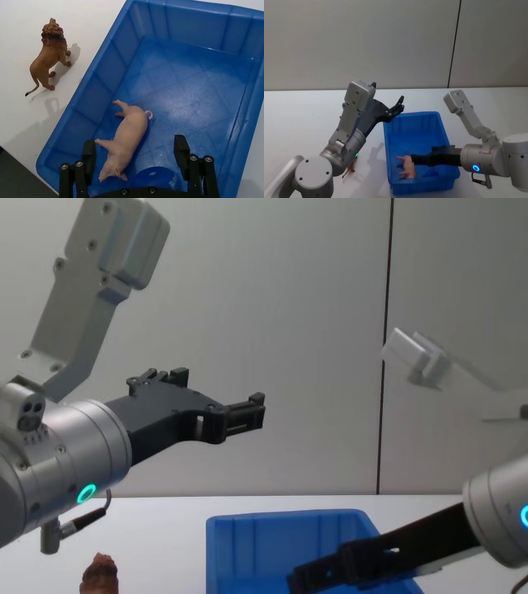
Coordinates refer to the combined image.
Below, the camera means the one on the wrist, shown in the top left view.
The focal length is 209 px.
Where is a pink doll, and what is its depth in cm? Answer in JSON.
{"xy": [124, 140], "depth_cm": 24.2}
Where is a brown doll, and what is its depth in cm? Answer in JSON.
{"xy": [48, 59], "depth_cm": 30.8}
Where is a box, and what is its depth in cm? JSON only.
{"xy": [198, 3], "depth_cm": 23.8}
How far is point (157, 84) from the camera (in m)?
0.288
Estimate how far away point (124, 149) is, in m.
0.239
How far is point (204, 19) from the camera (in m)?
0.244
